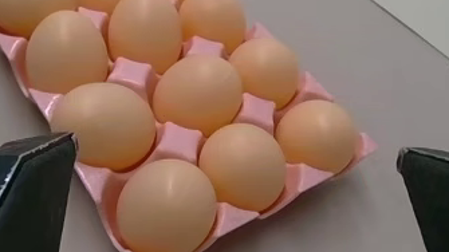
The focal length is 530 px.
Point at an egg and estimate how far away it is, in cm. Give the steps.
Position in the image: (165, 205)
Opposite edges: (118, 201), (215, 217)
Apparent size = sqrt((215 - 118)^2 + (217 - 201)^2) = 98 px
Actual size ≈ 3.9 cm
Depth = focal length * actual size / apparent size = 530 * 3.9 / 98 = 21.1 cm
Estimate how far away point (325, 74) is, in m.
0.343
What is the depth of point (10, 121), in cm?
28.0
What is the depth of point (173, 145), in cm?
23.9
